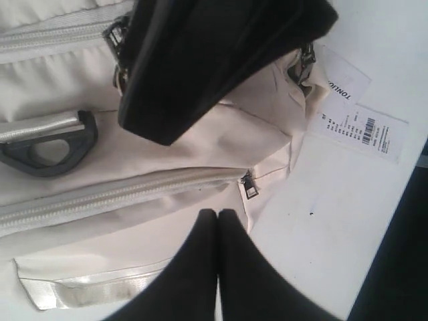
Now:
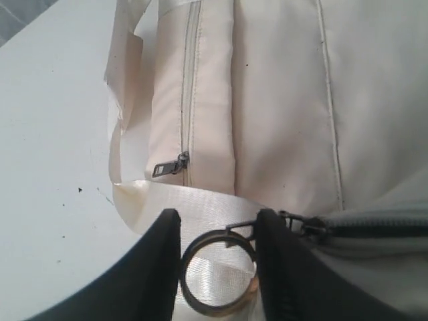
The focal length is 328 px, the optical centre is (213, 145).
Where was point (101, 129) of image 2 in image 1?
out of view
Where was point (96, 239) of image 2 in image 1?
out of view
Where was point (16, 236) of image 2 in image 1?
out of view
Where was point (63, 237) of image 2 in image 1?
out of view
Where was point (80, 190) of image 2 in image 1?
out of view
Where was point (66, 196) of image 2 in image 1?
out of view
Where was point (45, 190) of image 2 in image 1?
out of view
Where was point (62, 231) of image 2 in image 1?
out of view
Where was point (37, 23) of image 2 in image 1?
out of view
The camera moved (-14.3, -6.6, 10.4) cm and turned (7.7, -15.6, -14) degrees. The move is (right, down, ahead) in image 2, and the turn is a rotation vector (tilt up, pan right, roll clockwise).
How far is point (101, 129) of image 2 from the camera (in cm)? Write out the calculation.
Match in image 1: out of view, so can't triangulate
Depth by eye ~ 35.4 cm
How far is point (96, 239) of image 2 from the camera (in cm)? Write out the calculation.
Match in image 1: out of view, so can't triangulate
Depth by eye ~ 31.0 cm
